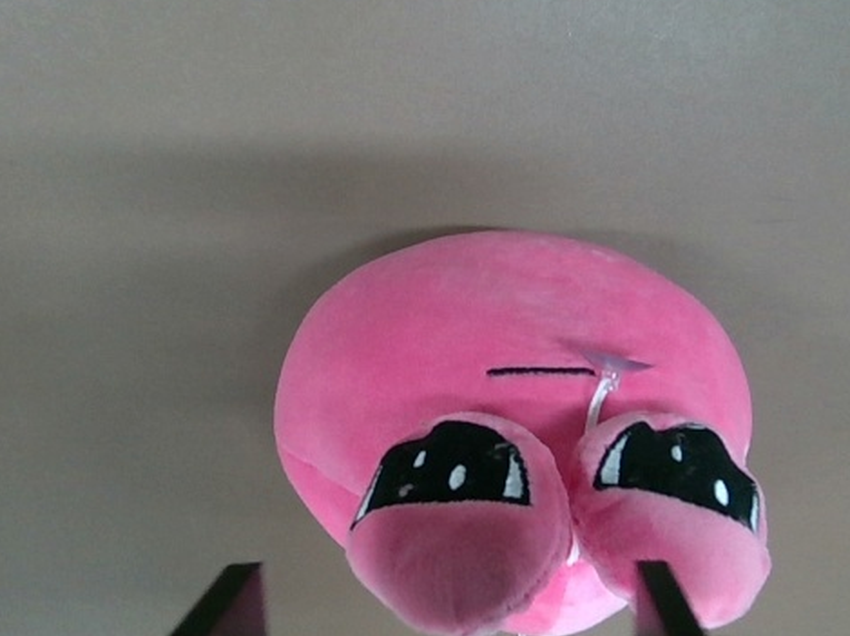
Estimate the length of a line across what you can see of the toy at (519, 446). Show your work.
Physical size ~ 14.2 cm
Edge pixels: (507, 232), (530, 634)
Size in the image = sqrt((530 - 507)**2 + (634 - 232)**2) = 403 px
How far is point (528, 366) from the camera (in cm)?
22.0
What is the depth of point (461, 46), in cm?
30.3
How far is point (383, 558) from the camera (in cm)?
17.5
